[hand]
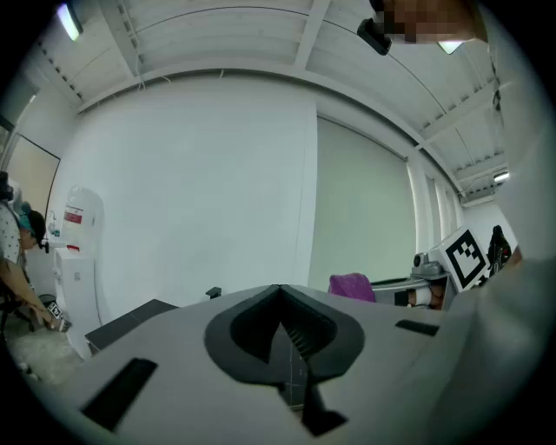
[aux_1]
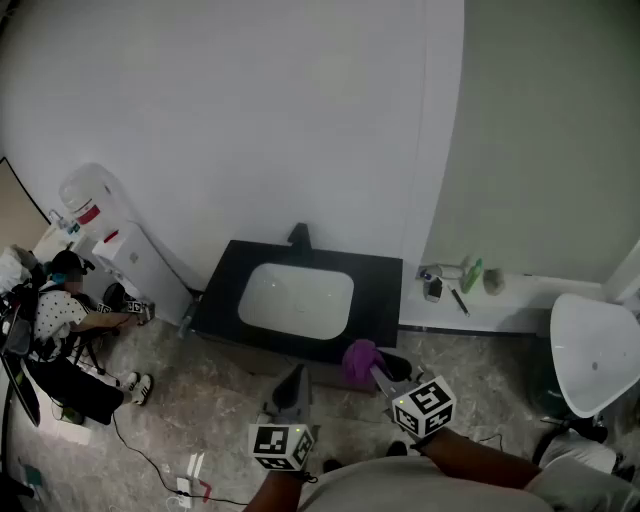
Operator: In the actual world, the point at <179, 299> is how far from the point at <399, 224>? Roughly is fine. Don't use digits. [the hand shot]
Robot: Two hundred four centimetres
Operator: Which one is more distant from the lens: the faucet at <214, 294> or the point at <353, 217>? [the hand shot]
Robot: The point at <353, 217>
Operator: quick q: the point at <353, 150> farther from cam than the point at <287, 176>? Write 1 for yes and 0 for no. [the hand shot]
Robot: 1
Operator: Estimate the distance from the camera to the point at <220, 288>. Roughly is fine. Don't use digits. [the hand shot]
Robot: Sixty-one centimetres
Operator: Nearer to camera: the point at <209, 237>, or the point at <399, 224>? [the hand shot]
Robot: The point at <209, 237>
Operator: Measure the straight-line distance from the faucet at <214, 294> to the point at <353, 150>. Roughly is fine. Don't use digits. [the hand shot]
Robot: One hundred sixty-seven centimetres
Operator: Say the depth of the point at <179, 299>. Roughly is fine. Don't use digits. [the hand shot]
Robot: Sixty centimetres
